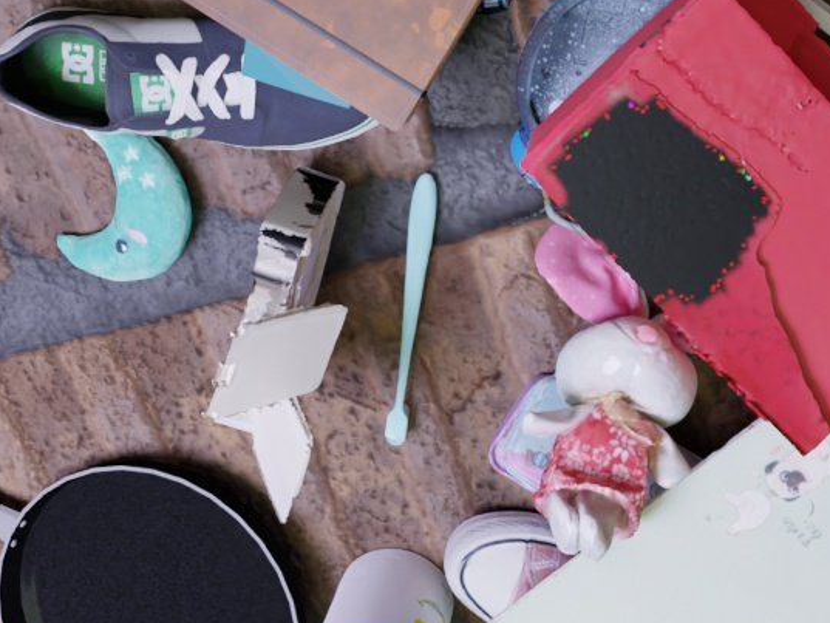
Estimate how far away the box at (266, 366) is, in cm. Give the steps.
Edge pixels: (343, 181), (266, 488)
Physical size: about 17.9 cm
Size in pixels = sqrt((343 - 266)^2 + (488 - 181)^2) = 317 px
Focal length: about 1420 px
Depth = focal length * physical size / size in pixels = 1420 * 17.9 / 317 = 80.2 cm
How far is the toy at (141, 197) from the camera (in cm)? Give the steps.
Edge pixels: (124, 133), (124, 282)
Physical size: about 9.2 cm
Size in pixels = 282 - 133 = 149 px
Depth = focal length * physical size / size in pixels = 1420 * 9.2 / 149 = 87.7 cm
